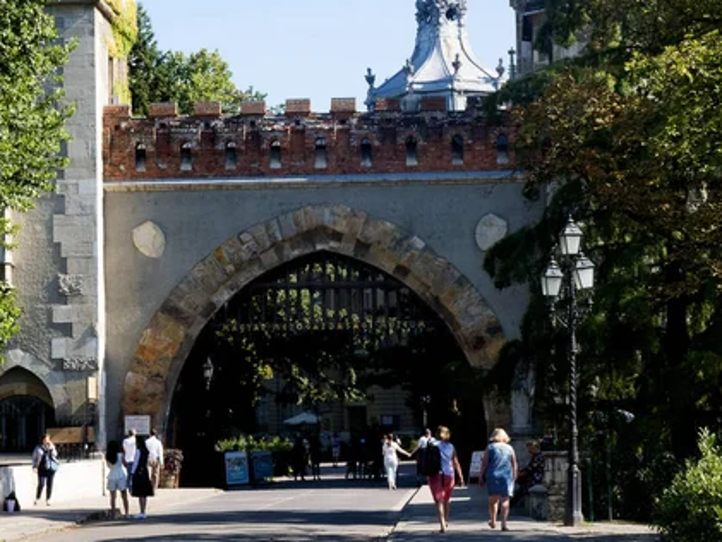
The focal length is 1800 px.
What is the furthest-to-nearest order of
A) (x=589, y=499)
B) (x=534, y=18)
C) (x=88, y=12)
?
(x=534, y=18) → (x=88, y=12) → (x=589, y=499)

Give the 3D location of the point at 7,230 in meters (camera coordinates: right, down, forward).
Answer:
(-5.59, -0.64, 28.42)

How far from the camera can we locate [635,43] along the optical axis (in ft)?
76.1

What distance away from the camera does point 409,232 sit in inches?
1447

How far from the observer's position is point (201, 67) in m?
62.7

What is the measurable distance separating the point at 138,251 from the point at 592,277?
53.1ft

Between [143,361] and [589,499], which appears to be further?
[143,361]

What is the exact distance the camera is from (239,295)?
38025 mm

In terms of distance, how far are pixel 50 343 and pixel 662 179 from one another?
1843 cm

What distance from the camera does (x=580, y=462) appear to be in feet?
79.3

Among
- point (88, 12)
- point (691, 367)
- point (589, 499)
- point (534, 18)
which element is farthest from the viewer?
point (534, 18)

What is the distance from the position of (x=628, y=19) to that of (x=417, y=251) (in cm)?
1401

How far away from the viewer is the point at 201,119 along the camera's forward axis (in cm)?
3717

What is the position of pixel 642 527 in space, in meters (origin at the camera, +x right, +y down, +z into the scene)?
(3.44, 3.13, 21.94)

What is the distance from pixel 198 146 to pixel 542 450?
12880 mm

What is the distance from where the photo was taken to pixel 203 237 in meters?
36.9

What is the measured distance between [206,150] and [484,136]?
5.72 metres

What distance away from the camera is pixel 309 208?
36.7m

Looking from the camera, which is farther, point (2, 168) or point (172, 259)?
point (172, 259)

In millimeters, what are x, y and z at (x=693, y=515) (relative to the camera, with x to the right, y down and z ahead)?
(2699, 1983, 14569)

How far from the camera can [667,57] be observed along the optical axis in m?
18.5

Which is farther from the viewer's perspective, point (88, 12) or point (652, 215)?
point (88, 12)

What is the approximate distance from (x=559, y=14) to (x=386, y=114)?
11252 mm
